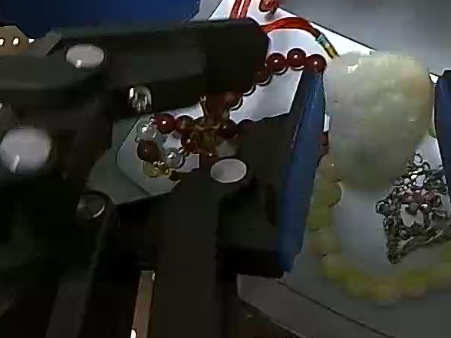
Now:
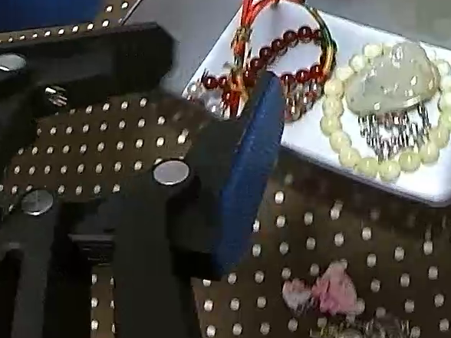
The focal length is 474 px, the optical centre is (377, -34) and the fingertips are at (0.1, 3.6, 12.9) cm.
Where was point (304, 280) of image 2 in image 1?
out of view
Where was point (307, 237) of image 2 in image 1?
[285, 335]
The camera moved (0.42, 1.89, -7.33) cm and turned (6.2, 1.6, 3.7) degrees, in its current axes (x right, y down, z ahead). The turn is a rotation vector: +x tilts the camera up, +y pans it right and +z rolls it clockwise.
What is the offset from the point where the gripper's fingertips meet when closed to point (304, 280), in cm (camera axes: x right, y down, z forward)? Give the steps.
Same point in image 1: out of view, so can't triangulate
Depth ≈ 16.3 cm
Right of the camera ≈ -3.0 cm
Down from the camera ≈ 13.1 cm
From the fingertips = (right, down, depth) - fingertips = (-3.0, 13.1, 16.3) - (0.1, 3.6, 12.9) = (-3.1, 9.5, 3.4) cm
Would the fingertips close on that exact spot? no
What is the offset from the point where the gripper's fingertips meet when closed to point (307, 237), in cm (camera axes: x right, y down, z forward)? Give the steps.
Same point in image 1: (285, 335)
Lens distortion: too large to triangulate
Depth ≈ 17.7 cm
Right of the camera ≈ -3.0 cm
Down from the camera ≈ 11.6 cm
From the fingertips = (right, down, depth) - fingertips = (-3.0, 11.6, 17.7) - (0.1, 3.6, 12.9) = (-3.1, 8.0, 4.8) cm
Would the fingertips close on that exact spot? no
